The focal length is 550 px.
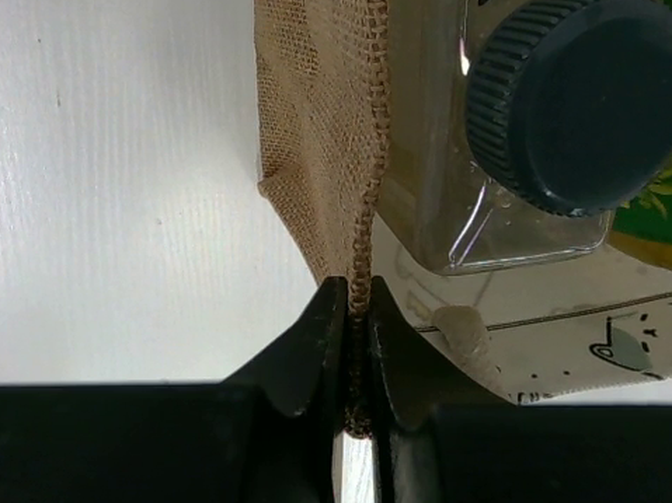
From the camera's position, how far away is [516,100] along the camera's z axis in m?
0.08

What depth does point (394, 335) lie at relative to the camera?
10.2cm

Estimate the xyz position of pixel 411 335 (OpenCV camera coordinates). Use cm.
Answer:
(1.4, 1.5, 10.2)

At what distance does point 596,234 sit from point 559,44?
5.1 cm

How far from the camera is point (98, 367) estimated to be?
0.928 feet

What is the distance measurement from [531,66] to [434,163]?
0.96 inches

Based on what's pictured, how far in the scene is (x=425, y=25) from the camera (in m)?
0.09

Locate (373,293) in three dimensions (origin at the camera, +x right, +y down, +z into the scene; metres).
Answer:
(0.009, 0.010, 0.130)

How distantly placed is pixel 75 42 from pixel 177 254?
0.10 meters

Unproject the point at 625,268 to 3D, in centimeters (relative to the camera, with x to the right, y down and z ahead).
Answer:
(9.5, 0.6, 17.7)

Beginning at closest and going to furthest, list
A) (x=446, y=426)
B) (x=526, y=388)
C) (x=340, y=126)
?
(x=446, y=426) → (x=340, y=126) → (x=526, y=388)

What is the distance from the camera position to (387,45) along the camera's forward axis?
0.295ft

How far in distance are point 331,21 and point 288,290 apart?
0.607ft

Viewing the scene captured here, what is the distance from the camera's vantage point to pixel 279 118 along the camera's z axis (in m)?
0.21

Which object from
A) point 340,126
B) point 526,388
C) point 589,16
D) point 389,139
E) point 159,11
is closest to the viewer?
point 589,16

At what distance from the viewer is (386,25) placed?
8.9 cm

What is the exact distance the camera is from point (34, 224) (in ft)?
0.80

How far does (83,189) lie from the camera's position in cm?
24.2

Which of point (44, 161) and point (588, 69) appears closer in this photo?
point (588, 69)

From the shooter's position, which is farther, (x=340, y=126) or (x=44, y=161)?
(x=44, y=161)

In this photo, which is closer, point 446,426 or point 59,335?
point 446,426

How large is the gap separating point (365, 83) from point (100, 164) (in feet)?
0.58

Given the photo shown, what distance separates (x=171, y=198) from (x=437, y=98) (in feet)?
0.61
